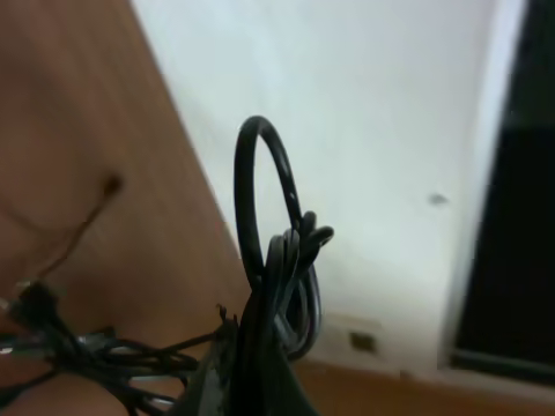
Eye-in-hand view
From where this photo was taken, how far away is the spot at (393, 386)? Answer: Approximately 88.9 cm.
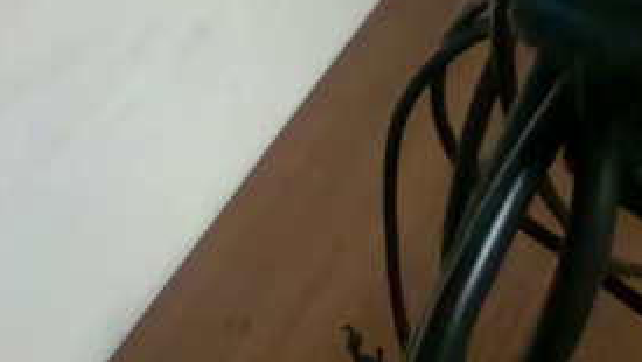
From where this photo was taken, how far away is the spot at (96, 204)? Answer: Approximately 47.1 cm.
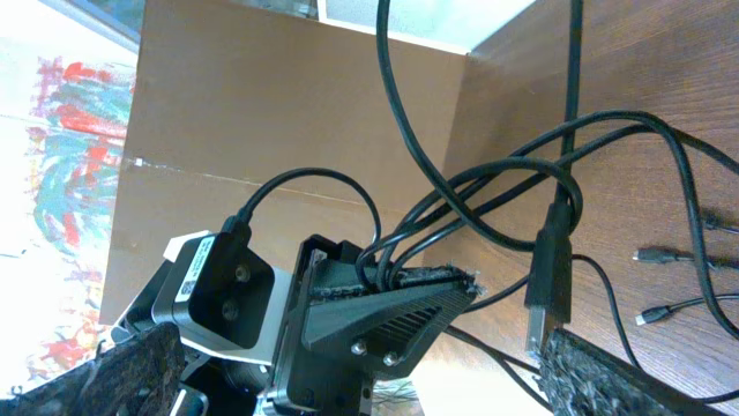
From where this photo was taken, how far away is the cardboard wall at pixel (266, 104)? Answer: Approximately 89.7 cm.
